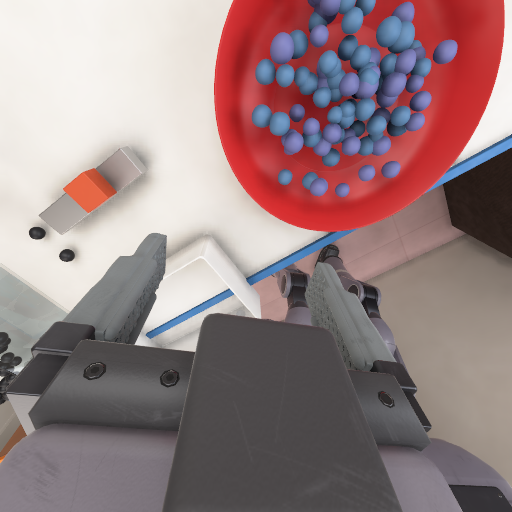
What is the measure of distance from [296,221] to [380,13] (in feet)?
1.062

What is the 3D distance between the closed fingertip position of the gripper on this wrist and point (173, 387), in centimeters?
10.2

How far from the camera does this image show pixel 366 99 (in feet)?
1.101

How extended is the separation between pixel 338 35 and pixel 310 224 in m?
0.291

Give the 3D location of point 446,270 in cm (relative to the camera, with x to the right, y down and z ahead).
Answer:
(102.5, 7.8, 130.6)

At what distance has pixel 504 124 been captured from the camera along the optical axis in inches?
17.68

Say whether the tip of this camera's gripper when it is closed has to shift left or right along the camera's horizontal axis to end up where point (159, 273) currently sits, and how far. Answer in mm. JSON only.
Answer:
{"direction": "left", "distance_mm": 47}

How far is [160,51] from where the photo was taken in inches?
14.88

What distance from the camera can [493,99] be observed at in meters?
0.428

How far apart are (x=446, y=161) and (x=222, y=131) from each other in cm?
37.0

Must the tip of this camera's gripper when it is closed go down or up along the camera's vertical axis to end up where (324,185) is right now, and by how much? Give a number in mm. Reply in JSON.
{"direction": "up", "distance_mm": 122}

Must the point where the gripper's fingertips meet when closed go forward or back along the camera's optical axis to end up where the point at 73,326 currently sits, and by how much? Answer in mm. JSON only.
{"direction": "back", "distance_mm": 81}

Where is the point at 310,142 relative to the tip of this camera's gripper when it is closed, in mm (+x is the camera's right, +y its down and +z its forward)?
(92, -180, 212)

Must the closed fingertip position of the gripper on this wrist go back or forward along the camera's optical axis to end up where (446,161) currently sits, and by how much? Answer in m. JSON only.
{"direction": "forward", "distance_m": 0.245}

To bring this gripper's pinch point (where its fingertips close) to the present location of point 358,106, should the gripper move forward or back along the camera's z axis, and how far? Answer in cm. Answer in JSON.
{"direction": "forward", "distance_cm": 18.3}

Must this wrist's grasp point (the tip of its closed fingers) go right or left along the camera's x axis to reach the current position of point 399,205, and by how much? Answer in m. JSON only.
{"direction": "right", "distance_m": 0.268}

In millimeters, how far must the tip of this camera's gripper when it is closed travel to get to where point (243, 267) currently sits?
431

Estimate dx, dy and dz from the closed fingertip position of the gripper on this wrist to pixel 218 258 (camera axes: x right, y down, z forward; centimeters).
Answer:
(-6.9, -0.2, 35.2)

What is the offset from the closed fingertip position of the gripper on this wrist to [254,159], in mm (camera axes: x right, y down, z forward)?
(7, -180, 277)

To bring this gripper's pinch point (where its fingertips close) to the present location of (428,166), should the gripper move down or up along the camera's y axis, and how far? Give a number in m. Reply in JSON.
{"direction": "up", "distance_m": 0.163}
